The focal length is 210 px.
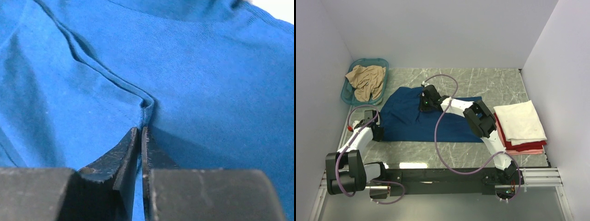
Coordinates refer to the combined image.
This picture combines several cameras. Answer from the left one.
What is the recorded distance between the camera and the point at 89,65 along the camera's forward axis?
16.2 cm

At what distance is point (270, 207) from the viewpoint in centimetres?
3.0

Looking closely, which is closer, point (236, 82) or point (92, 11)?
point (236, 82)

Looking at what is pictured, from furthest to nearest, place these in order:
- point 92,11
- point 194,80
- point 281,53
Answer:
point 92,11
point 194,80
point 281,53

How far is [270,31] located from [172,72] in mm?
59

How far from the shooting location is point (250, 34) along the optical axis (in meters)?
0.112

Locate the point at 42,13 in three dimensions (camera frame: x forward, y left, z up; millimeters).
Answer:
(178, 91, 84)

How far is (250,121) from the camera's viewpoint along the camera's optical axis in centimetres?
11.9

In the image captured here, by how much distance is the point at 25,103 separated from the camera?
200 mm

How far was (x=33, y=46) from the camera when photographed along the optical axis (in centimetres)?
18.9

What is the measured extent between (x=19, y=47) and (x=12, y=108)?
0.196 feet

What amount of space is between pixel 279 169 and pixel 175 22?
106 millimetres

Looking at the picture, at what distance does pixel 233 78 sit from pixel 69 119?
13.6cm

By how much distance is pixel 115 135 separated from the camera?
162 mm

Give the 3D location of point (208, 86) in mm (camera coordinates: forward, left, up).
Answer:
(126, -37, 15)

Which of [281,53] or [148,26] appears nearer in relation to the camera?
[281,53]

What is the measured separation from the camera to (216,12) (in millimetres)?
119
